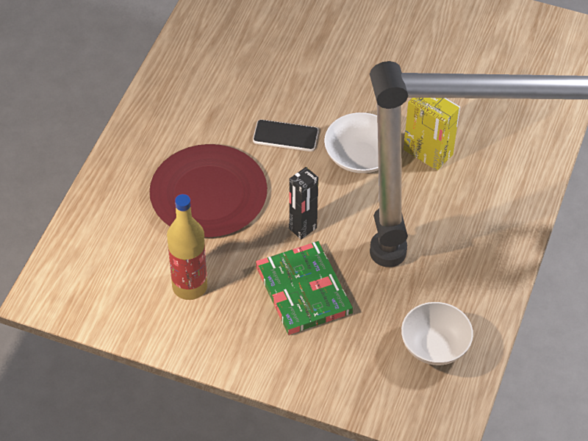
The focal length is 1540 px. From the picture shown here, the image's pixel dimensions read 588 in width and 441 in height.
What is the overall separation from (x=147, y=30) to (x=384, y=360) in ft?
6.02

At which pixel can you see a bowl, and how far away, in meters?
[436, 333], 3.237 meters

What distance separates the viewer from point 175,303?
3.28 meters

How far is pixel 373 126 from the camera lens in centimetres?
354.6

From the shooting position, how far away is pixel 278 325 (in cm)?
324.9

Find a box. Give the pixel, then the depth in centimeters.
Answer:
[303,287], 328.1 centimeters

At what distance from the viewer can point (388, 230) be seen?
127.63 inches

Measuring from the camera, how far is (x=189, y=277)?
3218mm

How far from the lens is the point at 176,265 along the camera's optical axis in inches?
125.73

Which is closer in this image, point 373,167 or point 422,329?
point 422,329

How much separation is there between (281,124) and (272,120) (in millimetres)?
30

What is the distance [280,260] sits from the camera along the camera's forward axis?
3.32 m

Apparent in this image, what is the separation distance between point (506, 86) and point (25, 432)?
161.5 centimetres

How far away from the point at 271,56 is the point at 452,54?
435mm

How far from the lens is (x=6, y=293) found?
161.97 inches

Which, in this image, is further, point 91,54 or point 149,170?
point 91,54

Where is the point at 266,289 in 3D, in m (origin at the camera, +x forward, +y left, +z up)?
(3.303, 0.059, -0.147)

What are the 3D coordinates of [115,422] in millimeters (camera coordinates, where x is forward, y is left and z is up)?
(3884, 450, -509)

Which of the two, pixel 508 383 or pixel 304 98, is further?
pixel 508 383
